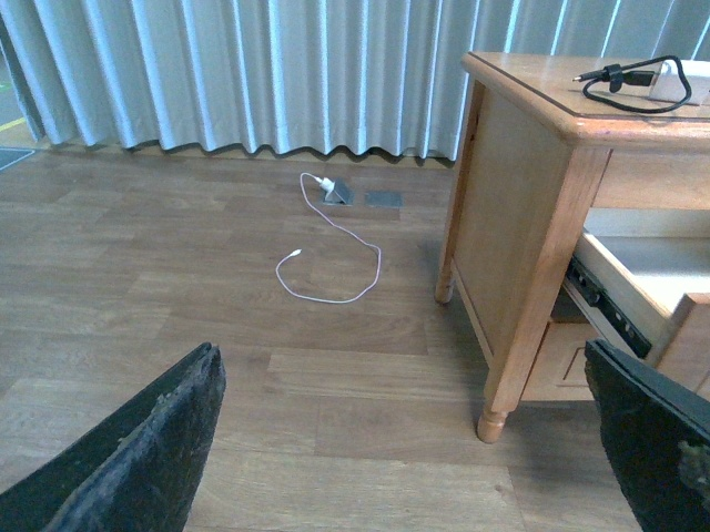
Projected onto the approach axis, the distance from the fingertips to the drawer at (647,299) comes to 24.0 centimetres.
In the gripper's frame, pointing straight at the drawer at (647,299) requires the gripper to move down.
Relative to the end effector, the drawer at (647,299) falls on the right.
